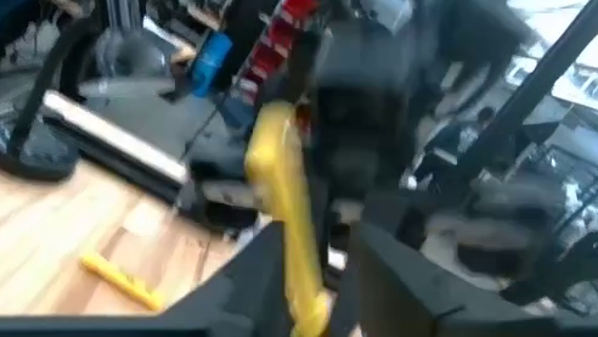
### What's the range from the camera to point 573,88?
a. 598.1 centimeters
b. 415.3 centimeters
b.

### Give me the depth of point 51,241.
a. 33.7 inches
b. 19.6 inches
b.

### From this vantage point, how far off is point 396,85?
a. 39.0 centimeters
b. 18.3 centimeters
b.

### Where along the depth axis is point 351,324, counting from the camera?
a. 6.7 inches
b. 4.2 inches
a.

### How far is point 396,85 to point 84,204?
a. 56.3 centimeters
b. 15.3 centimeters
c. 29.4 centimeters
a.

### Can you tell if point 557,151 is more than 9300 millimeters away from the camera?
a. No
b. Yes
a.

